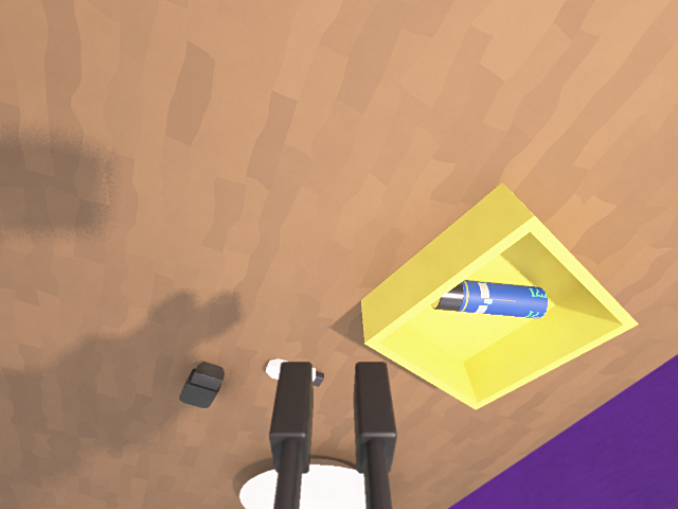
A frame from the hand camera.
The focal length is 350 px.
<question>From the camera, how far is the tray located at (485, 341)? Answer in a sentence.</question>
<answer>The distance between the lens and the tray located at (485, 341) is 27.0cm.</answer>
<question>Estimate the distance between the camera and the battery located at (494, 299). Answer in a sentence.</question>
<answer>As far as I can tell, the battery located at (494, 299) is 21.9cm from the camera.</answer>
<question>Is the plate located at (315, 490) at a shallower depth than the plug located at (202, 385)?</question>
<answer>no</answer>
<question>Tell me if the point at (183, 298) is nearer to the camera than 60cm.</question>
<answer>yes</answer>
<question>How far is the point at (190, 422) from me, looking through this camera? Answer in a sentence.</question>
<answer>From where the picture was taken, the point at (190, 422) is about 33.8cm away.</answer>
